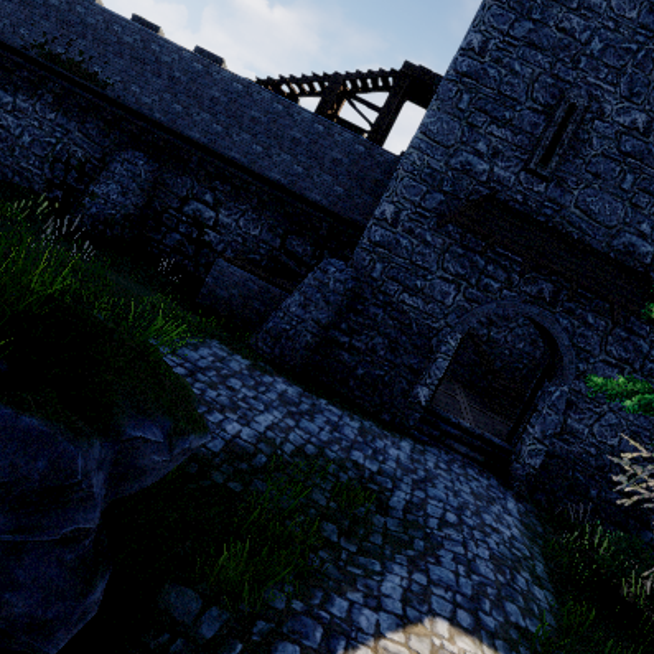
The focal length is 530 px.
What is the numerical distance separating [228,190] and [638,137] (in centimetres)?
1262

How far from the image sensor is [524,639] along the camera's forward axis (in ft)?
22.7

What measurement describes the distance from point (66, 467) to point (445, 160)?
38.8ft

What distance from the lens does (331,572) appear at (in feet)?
22.0

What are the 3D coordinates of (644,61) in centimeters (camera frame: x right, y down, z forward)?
(808, -674, 1205)

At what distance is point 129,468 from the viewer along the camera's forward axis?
4.71m

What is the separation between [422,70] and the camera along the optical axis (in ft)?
53.8

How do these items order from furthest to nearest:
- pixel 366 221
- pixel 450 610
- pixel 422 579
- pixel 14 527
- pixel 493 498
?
pixel 366 221 → pixel 493 498 → pixel 422 579 → pixel 450 610 → pixel 14 527

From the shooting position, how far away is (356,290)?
13.9 metres

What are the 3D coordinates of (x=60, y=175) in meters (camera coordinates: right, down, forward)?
(-9.09, -5.31, 19.07)

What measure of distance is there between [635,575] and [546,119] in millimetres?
10376

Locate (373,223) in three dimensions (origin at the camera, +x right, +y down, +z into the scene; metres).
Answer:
(1.28, -2.80, 13.84)

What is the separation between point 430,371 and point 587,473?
4.84 meters

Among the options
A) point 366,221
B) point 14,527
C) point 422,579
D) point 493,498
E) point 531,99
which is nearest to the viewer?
point 14,527

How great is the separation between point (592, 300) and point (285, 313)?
26.1 feet

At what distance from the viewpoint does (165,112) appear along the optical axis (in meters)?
17.7

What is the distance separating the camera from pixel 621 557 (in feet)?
31.1

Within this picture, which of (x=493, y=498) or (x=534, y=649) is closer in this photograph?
(x=534, y=649)

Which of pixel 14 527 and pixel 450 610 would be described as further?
pixel 450 610

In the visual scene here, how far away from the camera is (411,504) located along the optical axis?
31.2ft

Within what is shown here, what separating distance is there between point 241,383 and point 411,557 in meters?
4.80

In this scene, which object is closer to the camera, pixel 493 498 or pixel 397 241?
pixel 493 498

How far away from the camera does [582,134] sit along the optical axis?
12522 mm
